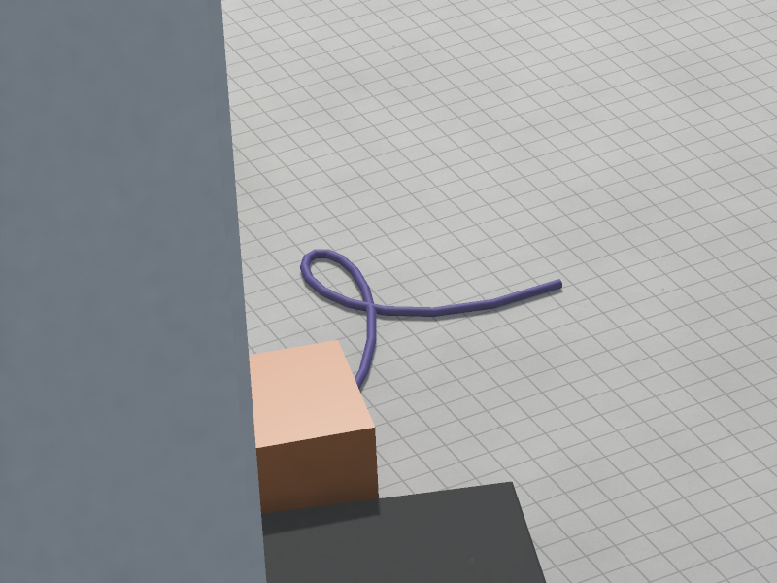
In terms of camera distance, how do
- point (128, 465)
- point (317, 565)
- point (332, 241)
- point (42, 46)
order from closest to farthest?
point (42, 46)
point (128, 465)
point (317, 565)
point (332, 241)

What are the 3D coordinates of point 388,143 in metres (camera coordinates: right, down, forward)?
(0.000, -0.051, 1.052)

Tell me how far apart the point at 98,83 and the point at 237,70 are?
1.974ft

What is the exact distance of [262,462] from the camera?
830 mm

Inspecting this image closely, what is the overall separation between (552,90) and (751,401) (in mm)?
202

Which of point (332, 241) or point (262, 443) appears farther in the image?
point (332, 241)

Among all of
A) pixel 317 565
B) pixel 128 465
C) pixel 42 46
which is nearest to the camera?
pixel 42 46

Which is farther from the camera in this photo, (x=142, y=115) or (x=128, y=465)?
(x=128, y=465)

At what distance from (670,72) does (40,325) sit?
0.594m

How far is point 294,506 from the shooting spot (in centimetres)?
84.1

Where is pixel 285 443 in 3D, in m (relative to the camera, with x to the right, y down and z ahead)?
(-0.028, 0.041, 0.829)

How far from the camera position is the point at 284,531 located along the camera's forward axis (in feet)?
2.708

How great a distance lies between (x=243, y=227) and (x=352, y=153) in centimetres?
5.9

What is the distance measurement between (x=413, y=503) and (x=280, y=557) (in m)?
0.042

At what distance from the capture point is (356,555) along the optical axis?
81.5cm

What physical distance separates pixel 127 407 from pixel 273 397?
12.26 inches

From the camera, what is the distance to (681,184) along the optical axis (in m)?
1.022

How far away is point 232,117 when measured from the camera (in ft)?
3.517

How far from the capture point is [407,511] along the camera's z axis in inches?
32.70

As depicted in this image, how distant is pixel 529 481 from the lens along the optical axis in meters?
0.885

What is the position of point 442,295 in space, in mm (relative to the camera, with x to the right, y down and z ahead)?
(17, 1, 970)

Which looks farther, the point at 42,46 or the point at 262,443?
the point at 262,443

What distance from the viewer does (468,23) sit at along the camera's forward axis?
44.24 inches
